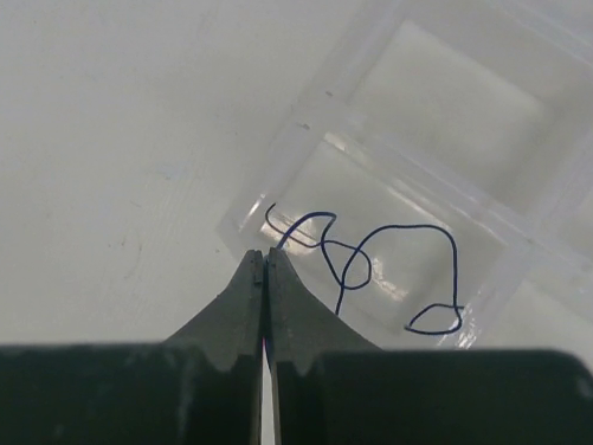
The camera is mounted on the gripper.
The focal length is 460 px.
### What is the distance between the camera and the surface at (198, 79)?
0.395 metres

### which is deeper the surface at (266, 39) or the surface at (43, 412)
the surface at (266, 39)

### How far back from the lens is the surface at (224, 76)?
0.393 metres

